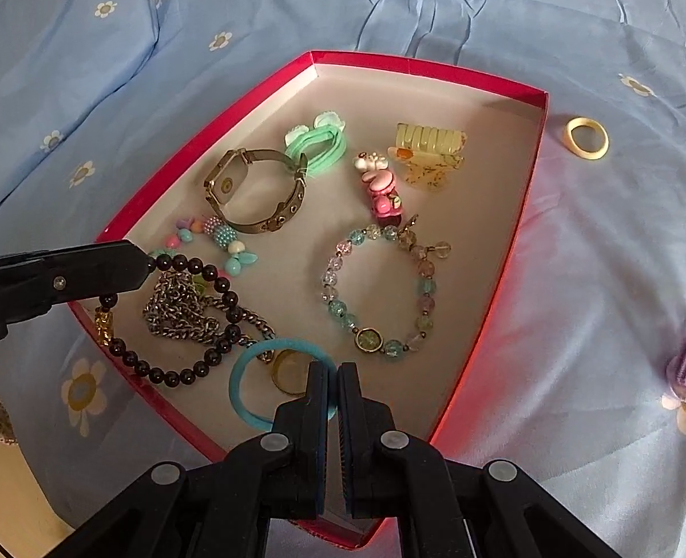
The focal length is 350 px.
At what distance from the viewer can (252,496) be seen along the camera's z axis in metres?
0.061

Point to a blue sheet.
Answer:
(606, 231)

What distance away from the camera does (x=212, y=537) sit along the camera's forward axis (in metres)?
0.048

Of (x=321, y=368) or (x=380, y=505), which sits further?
(x=321, y=368)

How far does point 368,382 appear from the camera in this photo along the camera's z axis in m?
0.139

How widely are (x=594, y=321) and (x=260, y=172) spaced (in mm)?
216

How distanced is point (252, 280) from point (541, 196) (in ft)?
0.566

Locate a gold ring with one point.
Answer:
[289,372]

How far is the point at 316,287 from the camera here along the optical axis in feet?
0.556

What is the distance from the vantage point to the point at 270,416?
136 millimetres

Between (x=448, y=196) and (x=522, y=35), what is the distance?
29.1 centimetres

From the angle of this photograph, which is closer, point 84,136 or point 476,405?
point 476,405

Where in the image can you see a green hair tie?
(316,139)

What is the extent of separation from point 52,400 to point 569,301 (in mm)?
299

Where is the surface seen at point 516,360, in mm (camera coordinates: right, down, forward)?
(72, 33, 129)

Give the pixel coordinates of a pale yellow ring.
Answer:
(586,136)

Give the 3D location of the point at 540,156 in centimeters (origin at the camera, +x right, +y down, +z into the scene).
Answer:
(13.6, -8.3, 20.3)

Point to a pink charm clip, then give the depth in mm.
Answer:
[380, 191], 184 mm

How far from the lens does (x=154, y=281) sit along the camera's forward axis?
0.188 m

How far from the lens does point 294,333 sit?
15.7 cm

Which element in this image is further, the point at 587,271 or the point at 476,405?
the point at 587,271

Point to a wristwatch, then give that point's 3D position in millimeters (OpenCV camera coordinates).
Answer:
[255, 191], at (-56, -56, 216)

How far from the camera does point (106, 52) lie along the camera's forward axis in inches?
18.61
